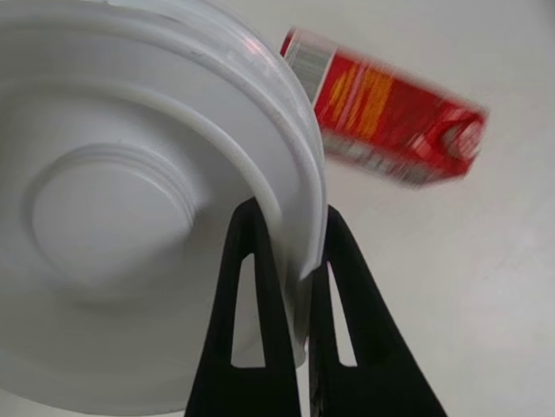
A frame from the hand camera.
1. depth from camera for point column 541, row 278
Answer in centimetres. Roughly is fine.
27 centimetres
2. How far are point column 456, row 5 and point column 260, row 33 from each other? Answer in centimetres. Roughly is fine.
10 centimetres
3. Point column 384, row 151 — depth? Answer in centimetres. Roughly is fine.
21 centimetres
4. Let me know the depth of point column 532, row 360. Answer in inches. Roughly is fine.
10 inches
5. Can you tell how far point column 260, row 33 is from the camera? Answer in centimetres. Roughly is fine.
26 centimetres
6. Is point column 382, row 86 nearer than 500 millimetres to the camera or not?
yes
